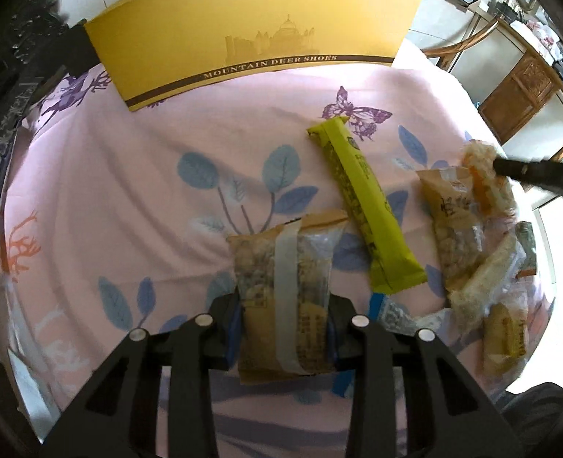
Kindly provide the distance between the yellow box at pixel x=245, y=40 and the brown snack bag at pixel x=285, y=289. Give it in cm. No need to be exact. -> around 21 cm
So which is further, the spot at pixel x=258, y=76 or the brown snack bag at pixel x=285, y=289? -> the spot at pixel x=258, y=76
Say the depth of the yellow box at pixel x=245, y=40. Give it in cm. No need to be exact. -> around 15 cm
